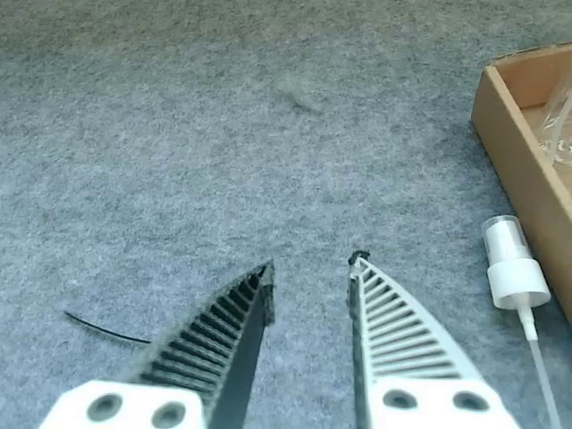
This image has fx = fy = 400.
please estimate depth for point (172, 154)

Looks like 10.7 inches.

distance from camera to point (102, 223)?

Looks like 10.0 inches.

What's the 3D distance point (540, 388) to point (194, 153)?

Approximately 9.0 inches.

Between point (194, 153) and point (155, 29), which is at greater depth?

Point (155, 29) is more distant.

